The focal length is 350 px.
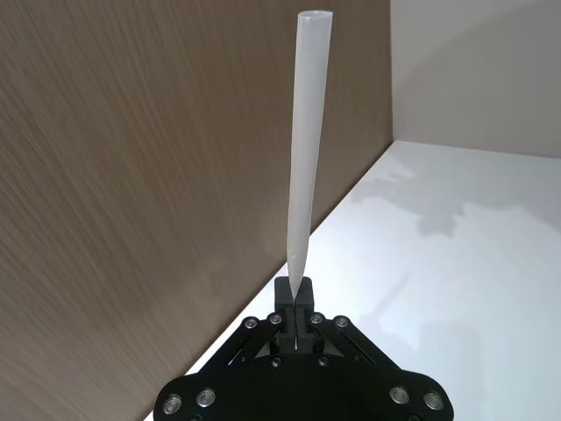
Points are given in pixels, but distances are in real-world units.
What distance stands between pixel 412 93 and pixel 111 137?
561 millimetres

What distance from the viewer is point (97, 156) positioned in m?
0.260

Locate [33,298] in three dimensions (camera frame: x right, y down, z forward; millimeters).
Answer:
(-178, 62, 247)

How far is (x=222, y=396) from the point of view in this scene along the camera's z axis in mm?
110

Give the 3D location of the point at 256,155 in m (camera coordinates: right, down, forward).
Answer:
(-0.027, -0.066, 0.402)

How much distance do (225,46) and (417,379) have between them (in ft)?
1.046

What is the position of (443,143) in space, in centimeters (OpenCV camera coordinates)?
(31.8, -13.3, 66.5)

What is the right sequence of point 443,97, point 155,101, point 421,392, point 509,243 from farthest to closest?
1. point 443,97
2. point 509,243
3. point 155,101
4. point 421,392

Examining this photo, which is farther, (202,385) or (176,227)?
(176,227)

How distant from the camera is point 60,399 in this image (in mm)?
282

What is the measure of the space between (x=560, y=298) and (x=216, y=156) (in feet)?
1.308

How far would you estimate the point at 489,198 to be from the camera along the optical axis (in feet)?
1.720

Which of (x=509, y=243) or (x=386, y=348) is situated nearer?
(x=386, y=348)

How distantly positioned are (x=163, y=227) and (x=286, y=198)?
0.191 m

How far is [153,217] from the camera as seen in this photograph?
0.311 m

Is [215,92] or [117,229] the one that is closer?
[117,229]

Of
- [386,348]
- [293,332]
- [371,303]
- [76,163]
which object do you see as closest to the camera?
[293,332]

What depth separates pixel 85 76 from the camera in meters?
0.240

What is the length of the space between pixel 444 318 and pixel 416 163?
1.124 feet

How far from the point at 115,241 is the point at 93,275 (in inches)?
1.25

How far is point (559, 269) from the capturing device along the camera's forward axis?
39.8cm

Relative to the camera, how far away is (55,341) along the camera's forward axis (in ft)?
0.876

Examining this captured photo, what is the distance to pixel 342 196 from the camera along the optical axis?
1.965 feet
